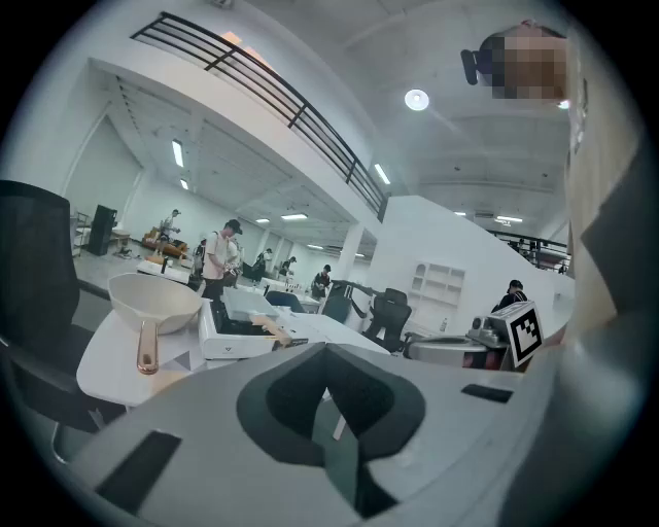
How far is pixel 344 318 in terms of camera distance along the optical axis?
2.289m

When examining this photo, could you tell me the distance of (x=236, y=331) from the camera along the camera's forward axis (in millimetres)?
375

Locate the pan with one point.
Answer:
[154, 300]

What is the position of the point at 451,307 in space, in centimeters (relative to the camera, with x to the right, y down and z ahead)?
(214.7, 77.5, 226.7)

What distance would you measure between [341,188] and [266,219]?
356.8cm

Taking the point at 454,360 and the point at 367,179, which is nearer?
the point at 454,360

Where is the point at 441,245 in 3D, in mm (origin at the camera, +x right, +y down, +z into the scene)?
(2288, -366, 2770)

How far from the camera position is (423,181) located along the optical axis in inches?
165.65

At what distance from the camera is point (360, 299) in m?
2.486

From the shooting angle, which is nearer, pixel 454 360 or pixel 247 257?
pixel 454 360

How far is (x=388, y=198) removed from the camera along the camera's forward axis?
4067 millimetres

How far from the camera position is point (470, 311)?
2054 mm

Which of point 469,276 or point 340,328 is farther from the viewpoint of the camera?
point 469,276

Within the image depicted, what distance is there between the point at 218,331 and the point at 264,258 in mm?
5604

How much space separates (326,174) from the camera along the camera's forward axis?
7.948 feet

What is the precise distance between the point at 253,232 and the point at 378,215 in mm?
4736

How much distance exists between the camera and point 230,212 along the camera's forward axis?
210.01 inches

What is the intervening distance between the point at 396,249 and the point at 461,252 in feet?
4.455
